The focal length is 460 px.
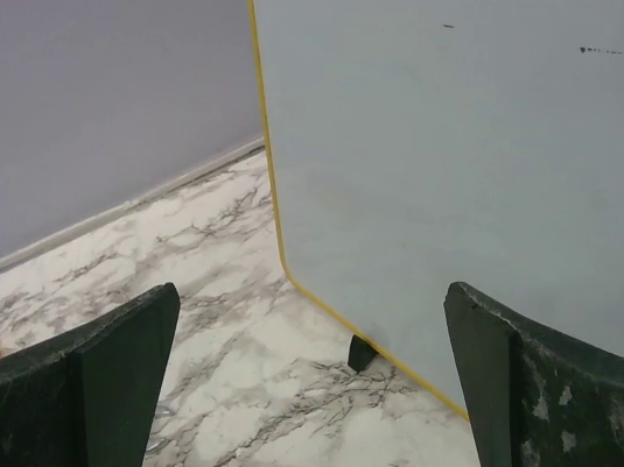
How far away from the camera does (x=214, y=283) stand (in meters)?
0.52

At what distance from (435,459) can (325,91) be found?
0.27 metres

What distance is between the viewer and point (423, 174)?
263mm

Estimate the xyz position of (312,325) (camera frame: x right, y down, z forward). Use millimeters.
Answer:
(0, 88, 438)

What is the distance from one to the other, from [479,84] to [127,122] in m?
0.54

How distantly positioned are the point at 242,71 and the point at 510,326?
0.58 metres

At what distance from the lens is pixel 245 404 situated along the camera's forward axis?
410 mm

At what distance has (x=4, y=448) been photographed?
0.07 metres

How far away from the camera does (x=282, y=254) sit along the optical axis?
0.45 meters

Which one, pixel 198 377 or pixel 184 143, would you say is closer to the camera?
pixel 198 377

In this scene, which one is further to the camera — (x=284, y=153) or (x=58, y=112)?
(x=58, y=112)

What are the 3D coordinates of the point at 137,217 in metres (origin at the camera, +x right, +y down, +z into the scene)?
(-0.251, -0.023, 0.663)

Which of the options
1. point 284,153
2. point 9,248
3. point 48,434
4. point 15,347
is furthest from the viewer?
point 9,248

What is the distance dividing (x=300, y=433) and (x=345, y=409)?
1.68 inches

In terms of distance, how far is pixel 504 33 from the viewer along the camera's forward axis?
0.633 ft

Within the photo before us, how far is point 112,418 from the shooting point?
10.6 centimetres

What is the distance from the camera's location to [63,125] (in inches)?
24.10

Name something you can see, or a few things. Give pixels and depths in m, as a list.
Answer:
- whiteboard [453,162]: 0.243 m
